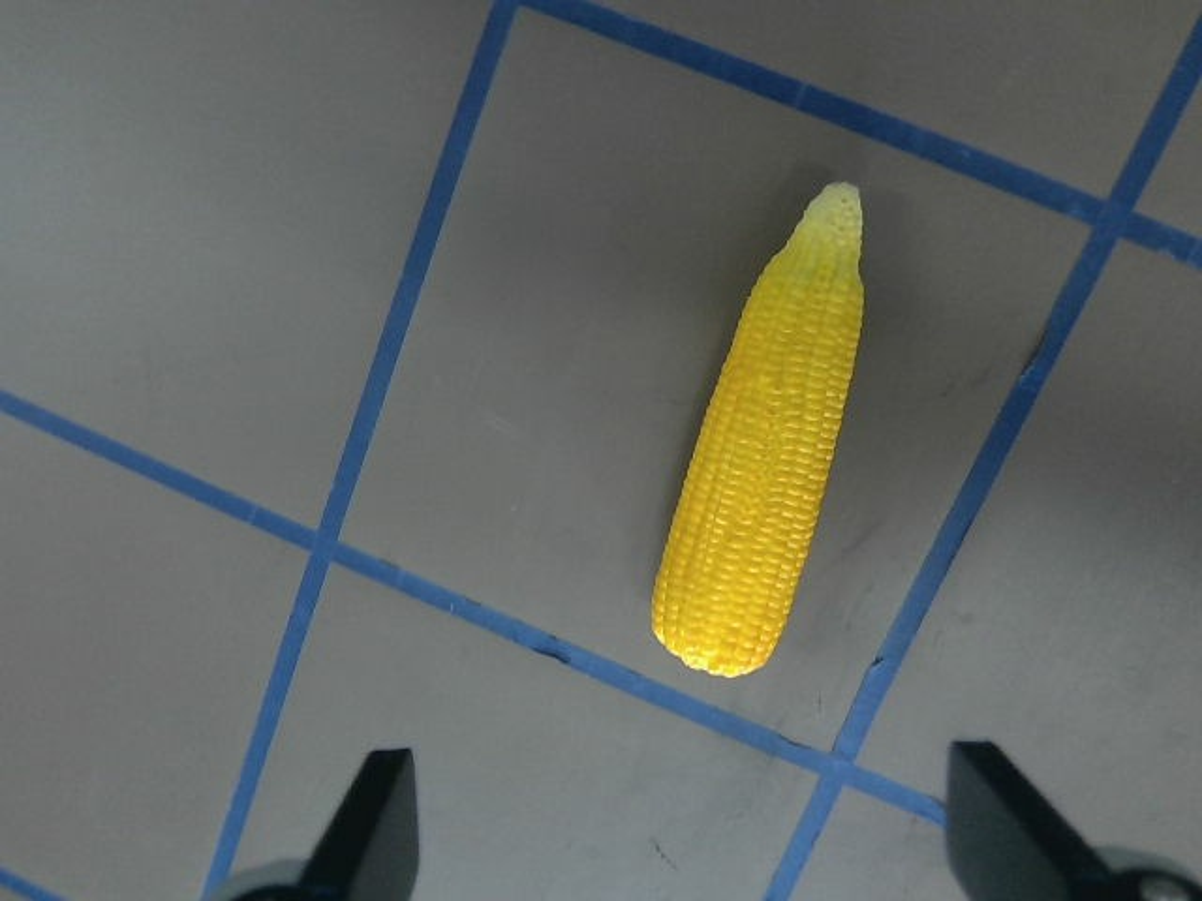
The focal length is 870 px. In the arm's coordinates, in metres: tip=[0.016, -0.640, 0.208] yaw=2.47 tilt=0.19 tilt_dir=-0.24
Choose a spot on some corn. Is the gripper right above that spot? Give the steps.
Corn: at (744, 520)
Where the gripper would land: (716, 535)
Gap right in the picture: about 0.009 m
Gap up in the picture: about 0.006 m
Picture right, in the arm's axes = (cos(yaw), sin(yaw)) = (cos(2.47), sin(2.47)) = (-0.783, 0.622)
Picture up, in the arm's axes = (-sin(yaw), cos(yaw)) = (-0.622, -0.783)
Move = gap right * picture right + gap up * picture up = 0.009 * (-0.783, 0.622) + 0.006 * (-0.622, -0.783) = (-0.011, 0.001) m
Target = tip + move = (0.016, -0.640) + (-0.011, 0.001) = (0.005, -0.639) m
Distance to move = sqrt((-0.011)^2 + 0.001^2) = 0.011 m
Lined up (within 0.02 m)? 0.011 < 0.02, so yes
